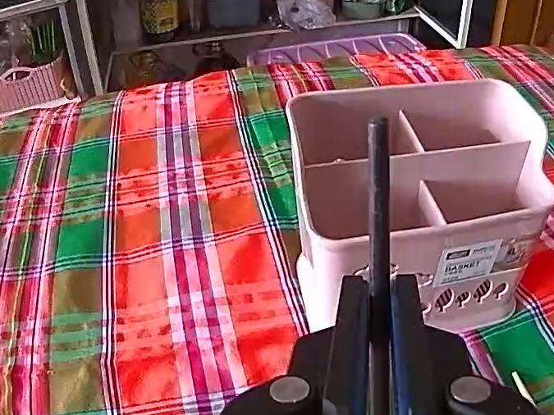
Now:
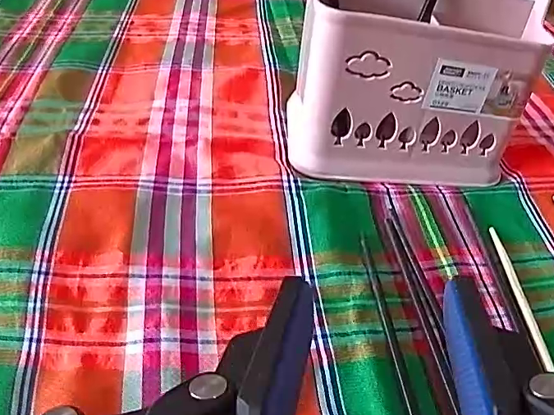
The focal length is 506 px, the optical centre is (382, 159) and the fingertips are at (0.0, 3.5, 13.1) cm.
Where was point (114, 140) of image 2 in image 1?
[145, 360]
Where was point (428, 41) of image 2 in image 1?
[430, 241]
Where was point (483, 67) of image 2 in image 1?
[488, 242]
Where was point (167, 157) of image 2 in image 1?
[200, 369]
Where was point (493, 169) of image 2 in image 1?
[509, 304]
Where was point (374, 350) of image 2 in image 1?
out of view
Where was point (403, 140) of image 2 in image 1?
[419, 309]
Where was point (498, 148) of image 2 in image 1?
[512, 286]
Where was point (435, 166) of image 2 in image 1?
[453, 320]
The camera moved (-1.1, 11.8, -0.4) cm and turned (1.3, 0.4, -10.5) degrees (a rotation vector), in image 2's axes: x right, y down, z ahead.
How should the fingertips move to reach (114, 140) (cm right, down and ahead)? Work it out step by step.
In image 1: (145, 360)
Lens distortion: too large to triangulate
Estimated depth ≈ 28.7 cm
Right of the camera ≈ -16.9 cm
Down from the camera ≈ -1.2 cm
Offset = (right, down, depth) - fingertips = (-16.9, -1.2, 28.7) - (0.0, 3.5, 13.1) = (-16.9, -4.7, 15.6) cm
Between the fingers? no
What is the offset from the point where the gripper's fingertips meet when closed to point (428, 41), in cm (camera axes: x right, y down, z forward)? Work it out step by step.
In image 1: (430, 241)
Lens distortion: small
Without the rotation = (430, 241) rotated by (-1.3, -0.4, 10.5) degrees = (410, 260)
Shift in y = 260 - 41 = 219 px
Pixels from centre = 260 - 159 = 101 px
Depth = (focal length × move down - pixels from centre × move ahead) / shift = (506 × 11.8 - 101 × (-0.4)) / 219 = (5970.8 - (-40.4)) / 219 = 6011.2 / 219 = 27.4 cm
Right of the camera ≈ 2.6 cm
Down from the camera ≈ -6.6 cm
Offset = (right, down, depth) - fingertips = (2.6, -6.6, 27.4) - (0.0, 3.5, 13.1) = (2.6, -10.1, 14.3) cm
Between the fingers? no
